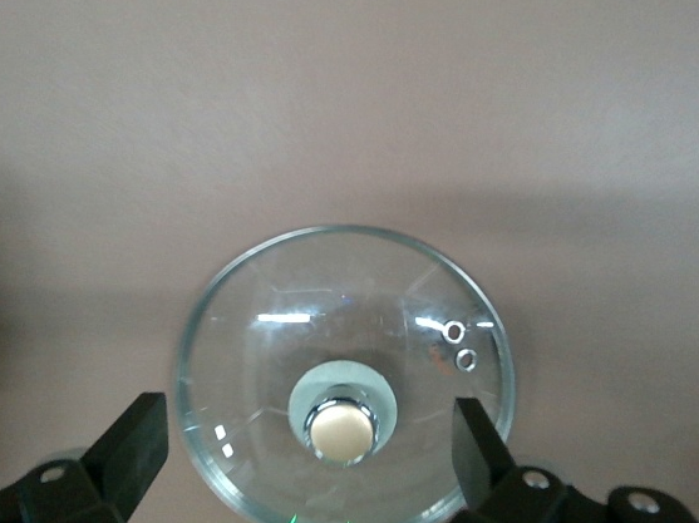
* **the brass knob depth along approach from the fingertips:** 11 centimetres.
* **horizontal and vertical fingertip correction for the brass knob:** Right by 1 centimetre and down by 6 centimetres.
